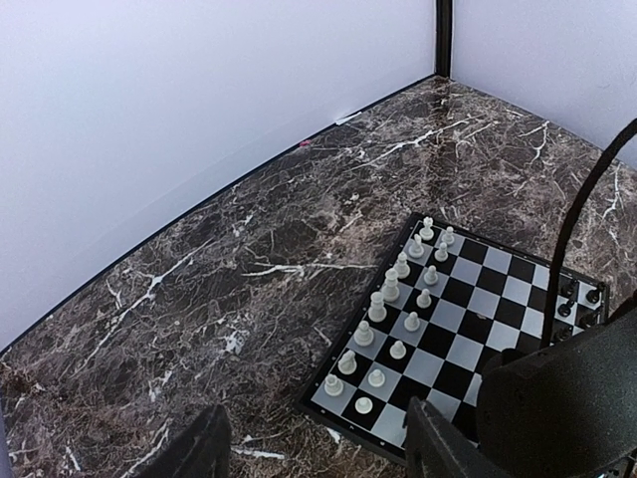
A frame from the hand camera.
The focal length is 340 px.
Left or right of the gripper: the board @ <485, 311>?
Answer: That's right.
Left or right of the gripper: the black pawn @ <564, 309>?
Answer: That's right.
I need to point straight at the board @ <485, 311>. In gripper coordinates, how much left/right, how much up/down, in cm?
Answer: It's 18.2 cm right and 11.3 cm down in the gripper's frame.
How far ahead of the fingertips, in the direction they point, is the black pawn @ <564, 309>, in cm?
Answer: 18.0 cm in the pointing direction.
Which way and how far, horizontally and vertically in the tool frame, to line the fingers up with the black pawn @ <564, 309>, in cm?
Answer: Go 27.6 cm right and 10.2 cm down.
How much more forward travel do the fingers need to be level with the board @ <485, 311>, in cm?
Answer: Approximately 20.5 cm.
